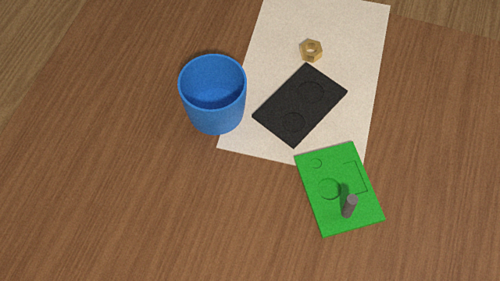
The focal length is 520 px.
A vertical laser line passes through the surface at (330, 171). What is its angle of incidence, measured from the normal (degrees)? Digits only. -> 0
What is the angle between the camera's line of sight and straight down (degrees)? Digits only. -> 28
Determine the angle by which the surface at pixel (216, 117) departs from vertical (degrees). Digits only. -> 3
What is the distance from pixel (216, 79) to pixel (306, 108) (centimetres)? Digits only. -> 14.4
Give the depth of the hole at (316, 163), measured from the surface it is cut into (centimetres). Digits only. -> 0.4
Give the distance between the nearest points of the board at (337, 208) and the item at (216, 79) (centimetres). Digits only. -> 9.8
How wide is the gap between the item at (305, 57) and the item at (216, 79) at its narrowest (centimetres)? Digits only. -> 12.1
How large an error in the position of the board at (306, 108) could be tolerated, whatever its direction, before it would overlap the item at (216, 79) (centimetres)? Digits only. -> 1.2
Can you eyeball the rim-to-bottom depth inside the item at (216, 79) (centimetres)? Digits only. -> 7.6
